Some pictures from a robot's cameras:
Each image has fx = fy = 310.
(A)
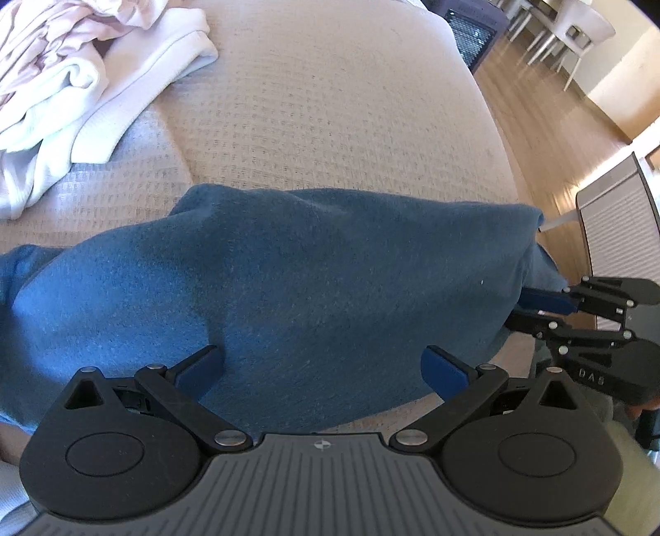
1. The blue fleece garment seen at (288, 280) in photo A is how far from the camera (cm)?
around 16.1 cm
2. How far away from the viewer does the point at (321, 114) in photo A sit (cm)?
around 21.9 cm
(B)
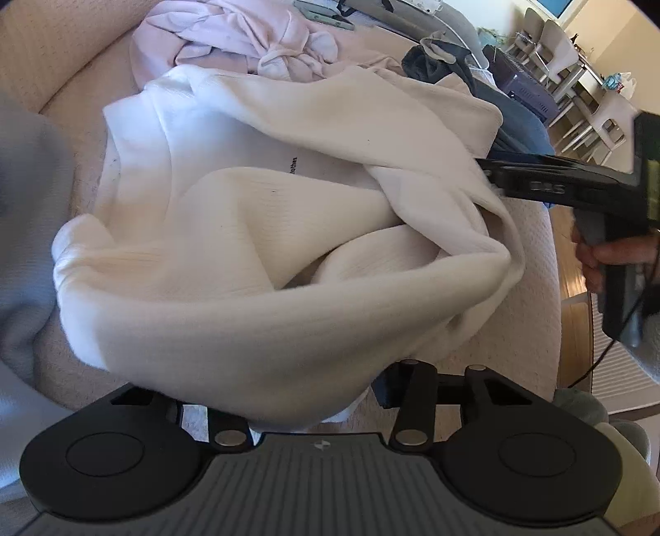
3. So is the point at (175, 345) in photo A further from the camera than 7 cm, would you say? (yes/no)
yes
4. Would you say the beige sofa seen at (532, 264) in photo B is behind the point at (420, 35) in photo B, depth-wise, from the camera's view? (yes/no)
no
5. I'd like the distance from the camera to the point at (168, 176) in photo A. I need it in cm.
around 17.8 cm
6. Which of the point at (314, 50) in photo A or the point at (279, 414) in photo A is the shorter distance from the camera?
the point at (279, 414) in photo A
